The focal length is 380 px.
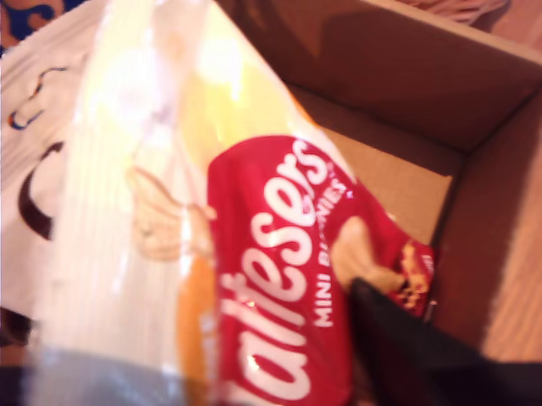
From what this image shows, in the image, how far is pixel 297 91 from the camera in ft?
0.647

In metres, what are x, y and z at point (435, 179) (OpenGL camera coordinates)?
(0.075, 0.013, -0.182)

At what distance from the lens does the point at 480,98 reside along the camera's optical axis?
5.99 inches

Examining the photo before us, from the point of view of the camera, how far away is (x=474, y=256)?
0.135 metres

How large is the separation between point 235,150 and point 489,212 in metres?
0.095

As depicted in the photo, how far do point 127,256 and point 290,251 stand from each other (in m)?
0.039

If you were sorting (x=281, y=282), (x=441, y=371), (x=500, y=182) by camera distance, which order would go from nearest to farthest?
(x=441, y=371)
(x=281, y=282)
(x=500, y=182)

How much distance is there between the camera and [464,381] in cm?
6.2

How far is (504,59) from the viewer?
133 millimetres

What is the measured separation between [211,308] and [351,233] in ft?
0.177

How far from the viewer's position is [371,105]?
187mm

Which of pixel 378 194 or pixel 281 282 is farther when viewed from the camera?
pixel 378 194

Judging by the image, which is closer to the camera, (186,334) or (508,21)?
(186,334)

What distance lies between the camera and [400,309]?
10.4cm

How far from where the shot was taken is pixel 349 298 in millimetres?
115

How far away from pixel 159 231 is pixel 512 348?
98mm

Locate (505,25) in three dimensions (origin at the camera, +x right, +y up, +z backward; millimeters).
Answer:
(125, 100, -210)

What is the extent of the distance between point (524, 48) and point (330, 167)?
8.0 centimetres

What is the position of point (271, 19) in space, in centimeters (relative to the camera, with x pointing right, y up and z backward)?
(-0.2, 8.3, -17.0)

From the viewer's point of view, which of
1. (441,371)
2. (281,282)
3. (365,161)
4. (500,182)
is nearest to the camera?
(441,371)

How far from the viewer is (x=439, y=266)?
0.533 ft

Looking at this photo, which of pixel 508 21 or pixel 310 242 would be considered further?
pixel 508 21

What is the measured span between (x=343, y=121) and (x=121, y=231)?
137 millimetres
